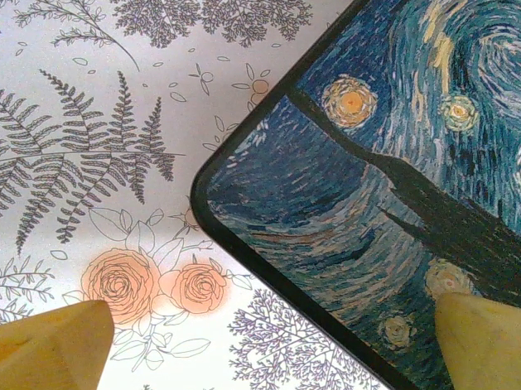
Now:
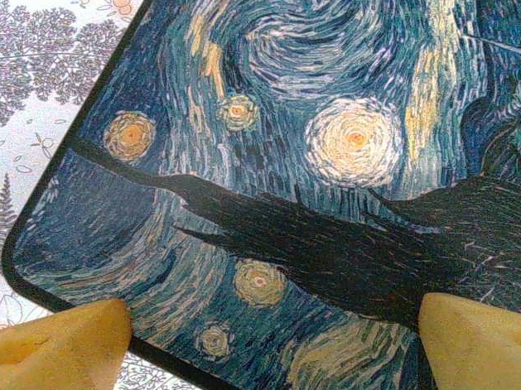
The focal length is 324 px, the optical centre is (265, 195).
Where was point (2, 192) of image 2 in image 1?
[151, 115]
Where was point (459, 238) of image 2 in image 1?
out of view
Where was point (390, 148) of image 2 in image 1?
out of view
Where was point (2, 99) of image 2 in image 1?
[166, 20]
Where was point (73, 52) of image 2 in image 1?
out of view
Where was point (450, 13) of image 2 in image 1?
out of view
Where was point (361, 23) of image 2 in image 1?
out of view
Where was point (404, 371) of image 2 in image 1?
out of view
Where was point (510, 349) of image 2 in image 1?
out of view
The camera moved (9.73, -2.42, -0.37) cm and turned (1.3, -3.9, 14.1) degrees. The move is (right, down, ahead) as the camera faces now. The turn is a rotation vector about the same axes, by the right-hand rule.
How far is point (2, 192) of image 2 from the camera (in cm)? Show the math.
Match in image 1: (151, 115)
Lens distortion: small
Without the rotation = (151, 115) rotated by (-1.3, 3.9, -14.1) degrees = (161, 151)
Parallax in x = 161 - 2 = 159 px
Pixels from centre = 161 - 265 = -104 px
Depth = (focal length * move right - pixels from centre * move ahead) / parallax = (324 * 9.73 - (-104) * (-0.37)) / 159 = (3152.52 - 38.48) / 159 = 3114.04 / 159 = 19.6 cm
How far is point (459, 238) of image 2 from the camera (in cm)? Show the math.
Match in image 1: out of view, so can't triangulate
Estimated depth ~ 9.9 cm
